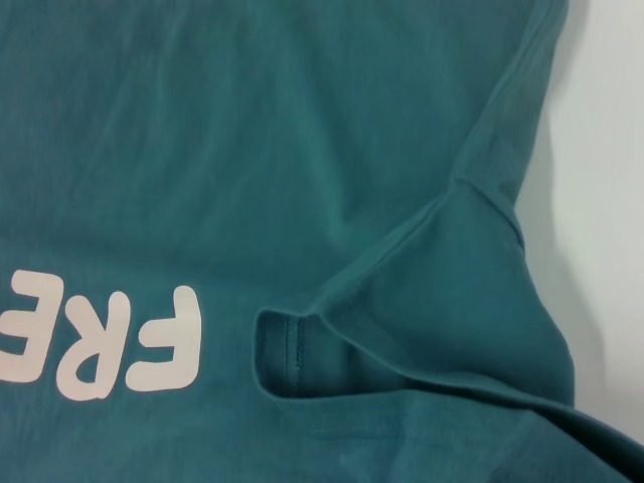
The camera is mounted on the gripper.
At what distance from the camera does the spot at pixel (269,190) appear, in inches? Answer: Maybe 11.7 in.
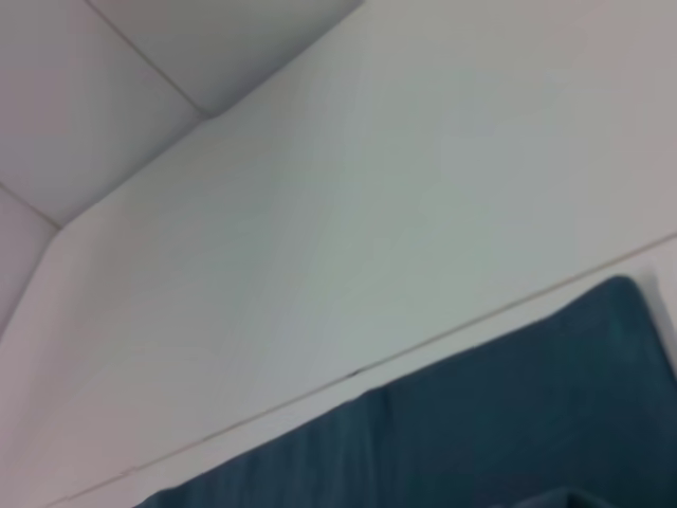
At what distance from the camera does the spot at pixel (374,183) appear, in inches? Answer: Maybe 21.6 in.
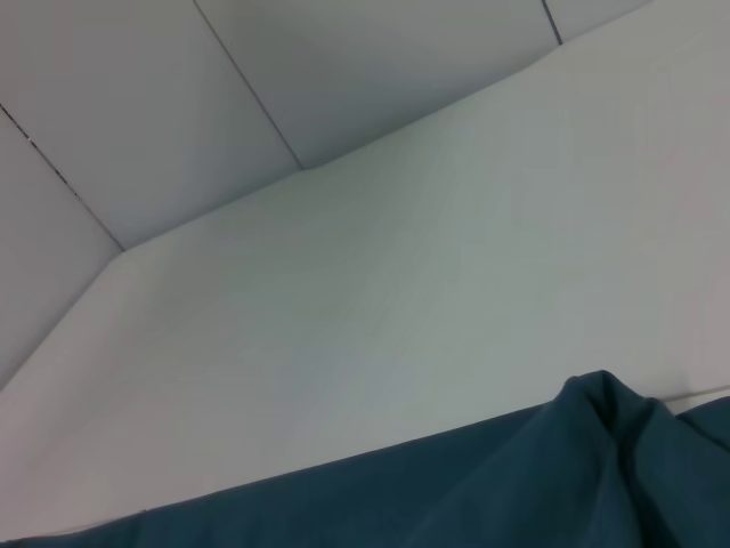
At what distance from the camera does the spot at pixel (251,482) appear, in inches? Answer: Maybe 18.9 in.
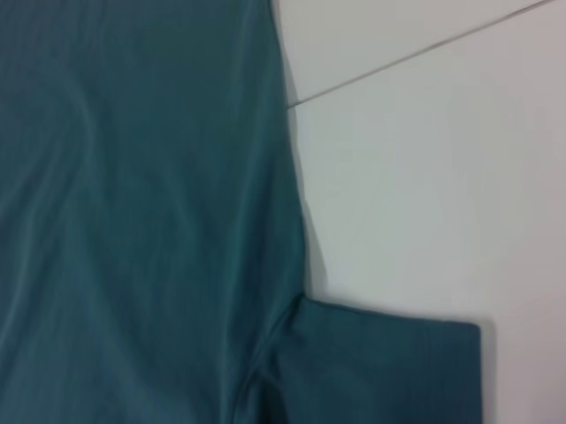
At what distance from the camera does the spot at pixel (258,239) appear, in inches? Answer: Maybe 11.0 in.
